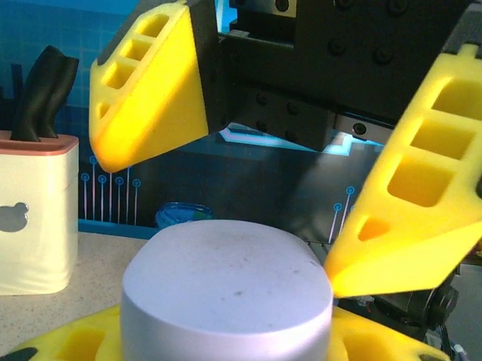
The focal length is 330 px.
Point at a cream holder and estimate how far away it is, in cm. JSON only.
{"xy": [17, 217], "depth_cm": 39.8}
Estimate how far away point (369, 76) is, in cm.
11.3
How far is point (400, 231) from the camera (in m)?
0.066
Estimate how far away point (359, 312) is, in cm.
47.0
